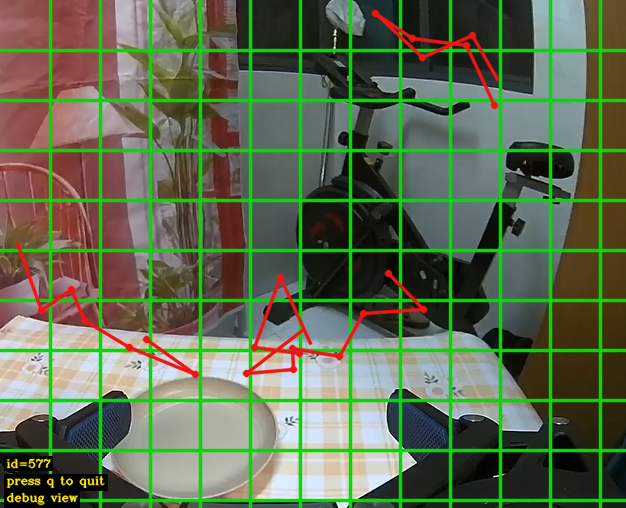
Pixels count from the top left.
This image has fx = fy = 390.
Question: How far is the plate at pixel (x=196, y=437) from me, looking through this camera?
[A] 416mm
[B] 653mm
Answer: [A] 416mm

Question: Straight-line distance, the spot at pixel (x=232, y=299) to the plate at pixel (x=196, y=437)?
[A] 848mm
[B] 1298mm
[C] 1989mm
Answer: [A] 848mm

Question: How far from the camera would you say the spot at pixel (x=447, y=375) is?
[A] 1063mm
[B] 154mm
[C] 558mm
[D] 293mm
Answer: [C] 558mm

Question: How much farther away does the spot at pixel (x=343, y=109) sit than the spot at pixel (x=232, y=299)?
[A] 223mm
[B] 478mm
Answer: [B] 478mm

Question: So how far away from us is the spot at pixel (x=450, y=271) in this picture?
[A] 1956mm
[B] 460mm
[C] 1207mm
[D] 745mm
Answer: [C] 1207mm

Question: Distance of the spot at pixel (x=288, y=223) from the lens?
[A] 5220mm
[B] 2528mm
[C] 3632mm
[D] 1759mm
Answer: [D] 1759mm

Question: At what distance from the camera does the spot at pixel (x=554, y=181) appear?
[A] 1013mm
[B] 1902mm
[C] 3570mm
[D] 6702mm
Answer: [A] 1013mm

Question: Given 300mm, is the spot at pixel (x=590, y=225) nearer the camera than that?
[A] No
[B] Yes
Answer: [A] No

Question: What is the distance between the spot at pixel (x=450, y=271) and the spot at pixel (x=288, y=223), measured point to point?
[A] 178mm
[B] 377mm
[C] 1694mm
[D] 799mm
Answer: [D] 799mm

